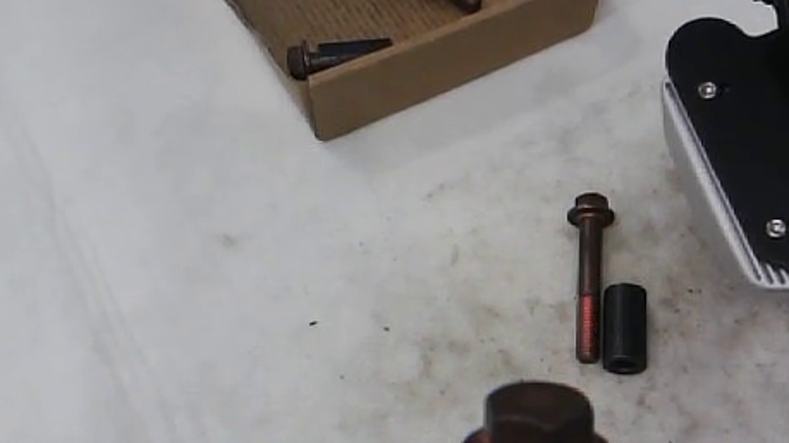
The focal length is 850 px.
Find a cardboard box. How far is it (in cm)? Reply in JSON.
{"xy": [463, 52], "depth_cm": 38.6}
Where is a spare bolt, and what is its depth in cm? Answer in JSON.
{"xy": [588, 282], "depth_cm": 34.8}
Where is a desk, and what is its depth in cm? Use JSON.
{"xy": [222, 433], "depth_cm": 31.9}
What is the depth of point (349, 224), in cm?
36.6
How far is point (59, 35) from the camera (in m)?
0.404
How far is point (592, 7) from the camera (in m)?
0.414
